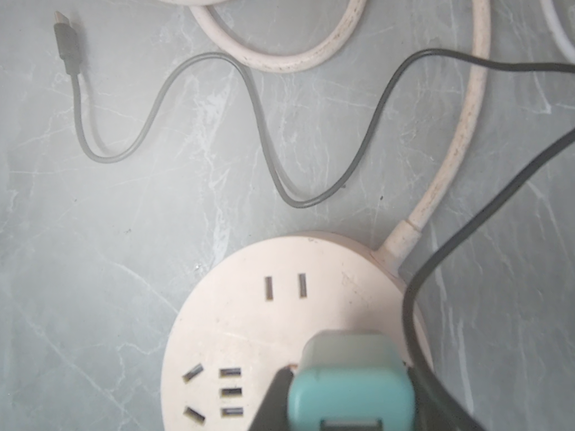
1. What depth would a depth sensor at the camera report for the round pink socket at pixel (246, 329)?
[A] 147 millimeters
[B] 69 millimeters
[A] 147 millimeters
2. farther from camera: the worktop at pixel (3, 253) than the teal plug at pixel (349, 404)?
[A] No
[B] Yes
[B] Yes
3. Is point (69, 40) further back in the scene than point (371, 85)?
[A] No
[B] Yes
[B] Yes
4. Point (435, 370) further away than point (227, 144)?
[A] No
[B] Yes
[A] No
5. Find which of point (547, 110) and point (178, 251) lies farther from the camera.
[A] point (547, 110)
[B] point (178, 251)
[B] point (178, 251)
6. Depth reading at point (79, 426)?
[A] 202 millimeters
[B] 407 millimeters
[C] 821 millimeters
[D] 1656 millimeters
[A] 202 millimeters
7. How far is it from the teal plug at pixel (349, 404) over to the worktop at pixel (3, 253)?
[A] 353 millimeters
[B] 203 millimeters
[B] 203 millimeters
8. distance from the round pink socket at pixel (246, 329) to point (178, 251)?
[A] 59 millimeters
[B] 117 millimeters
[A] 59 millimeters
